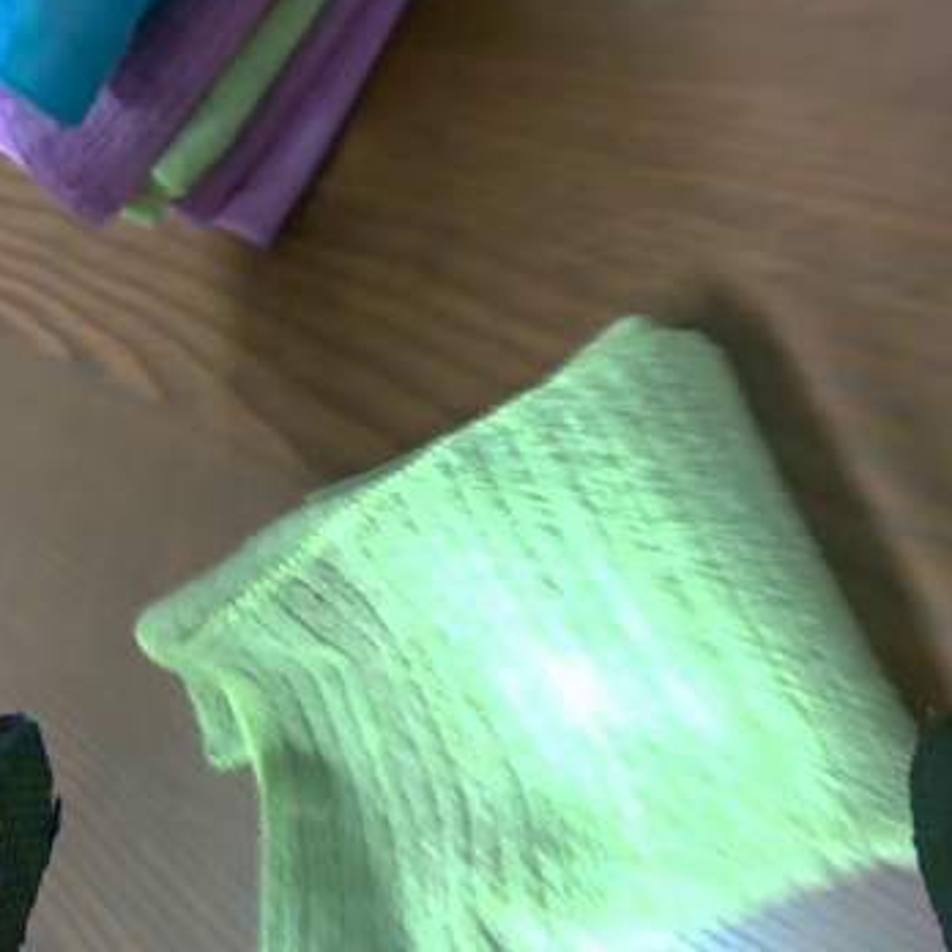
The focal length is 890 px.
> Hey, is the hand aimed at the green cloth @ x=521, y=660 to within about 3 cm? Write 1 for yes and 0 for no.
0
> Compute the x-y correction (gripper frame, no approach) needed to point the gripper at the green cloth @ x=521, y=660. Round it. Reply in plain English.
Move the gripper 1 cm to the right and 5 cm down.
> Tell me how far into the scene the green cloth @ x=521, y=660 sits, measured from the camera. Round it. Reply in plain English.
19 cm, roughly.
